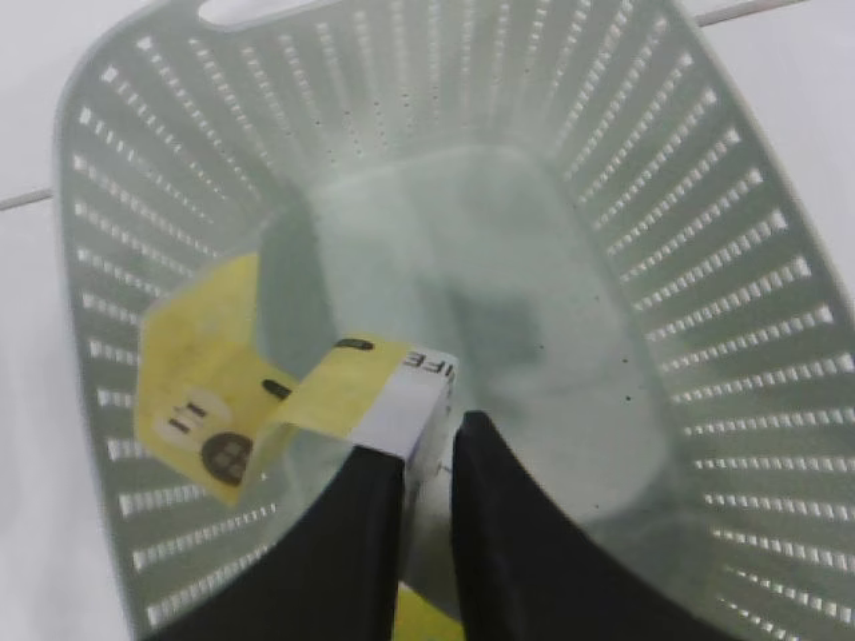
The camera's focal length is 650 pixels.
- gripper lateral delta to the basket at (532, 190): Right by 4.3 centimetres
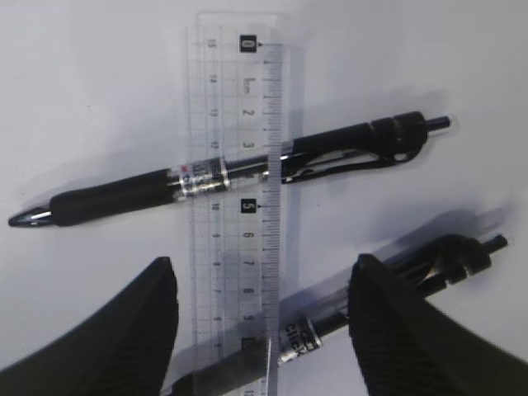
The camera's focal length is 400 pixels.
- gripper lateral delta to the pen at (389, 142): Right by 4.2 centimetres
